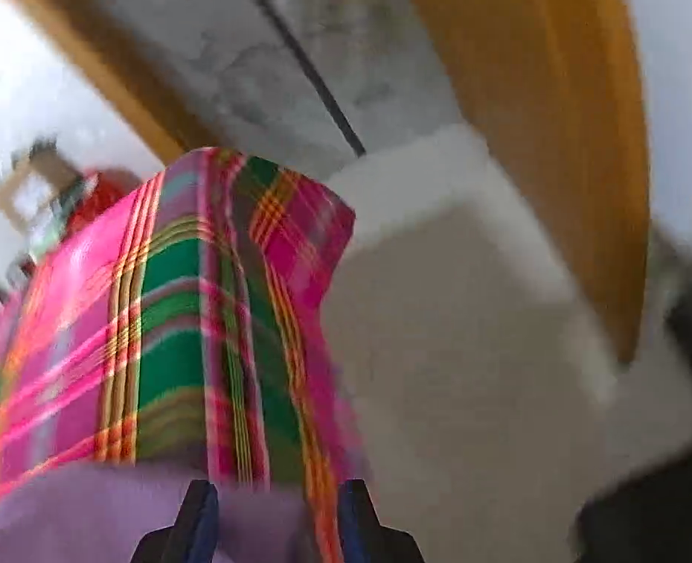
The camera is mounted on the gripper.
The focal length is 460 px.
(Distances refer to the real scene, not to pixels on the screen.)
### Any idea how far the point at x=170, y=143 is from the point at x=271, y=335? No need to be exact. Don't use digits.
one hundred six centimetres

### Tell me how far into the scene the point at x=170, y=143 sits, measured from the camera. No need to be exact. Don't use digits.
one hundred fourteen centimetres

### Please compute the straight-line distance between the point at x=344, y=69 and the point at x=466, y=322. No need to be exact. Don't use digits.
eighty-nine centimetres

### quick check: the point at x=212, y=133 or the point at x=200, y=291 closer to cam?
the point at x=200, y=291

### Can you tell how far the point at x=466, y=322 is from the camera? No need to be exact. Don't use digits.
one hundred four centimetres

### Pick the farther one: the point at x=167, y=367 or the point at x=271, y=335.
the point at x=271, y=335

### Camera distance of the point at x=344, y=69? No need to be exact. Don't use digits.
one hundred thirty-nine centimetres

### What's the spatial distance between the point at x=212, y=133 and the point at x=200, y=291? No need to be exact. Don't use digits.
one hundred thirty-four centimetres

